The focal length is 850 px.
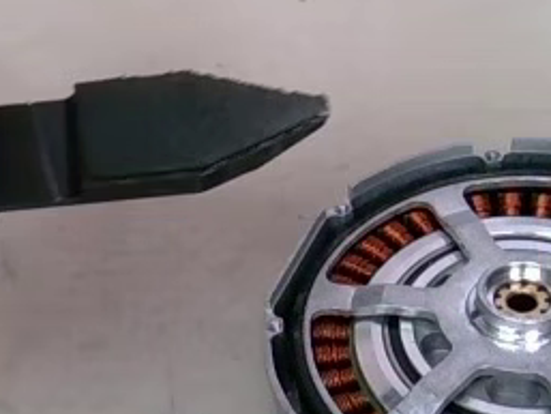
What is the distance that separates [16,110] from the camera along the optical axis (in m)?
0.15

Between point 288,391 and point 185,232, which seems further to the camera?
point 185,232

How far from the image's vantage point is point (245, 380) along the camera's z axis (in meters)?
0.17

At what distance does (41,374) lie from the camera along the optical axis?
18.3 cm

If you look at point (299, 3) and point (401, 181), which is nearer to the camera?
point (401, 181)

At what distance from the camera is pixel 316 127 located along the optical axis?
6.44 inches

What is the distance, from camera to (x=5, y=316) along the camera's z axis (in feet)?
0.65

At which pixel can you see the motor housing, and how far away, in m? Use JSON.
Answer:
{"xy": [534, 361], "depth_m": 0.148}

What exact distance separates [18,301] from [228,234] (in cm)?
5.4

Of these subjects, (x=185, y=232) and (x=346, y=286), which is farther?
(x=185, y=232)

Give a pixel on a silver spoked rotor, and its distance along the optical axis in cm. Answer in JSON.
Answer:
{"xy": [526, 299], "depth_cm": 15.9}

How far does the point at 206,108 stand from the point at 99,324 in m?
0.06

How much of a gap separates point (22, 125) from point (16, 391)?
6.4 cm

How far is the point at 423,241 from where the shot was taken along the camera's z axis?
17.0 cm

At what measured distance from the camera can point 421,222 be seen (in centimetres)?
17.3

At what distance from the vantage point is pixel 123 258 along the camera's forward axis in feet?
0.67

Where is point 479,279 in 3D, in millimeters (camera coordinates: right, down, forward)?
(36, 13, 159)

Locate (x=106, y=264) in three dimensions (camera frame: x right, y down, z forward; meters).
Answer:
(-0.042, 0.014, 0.204)
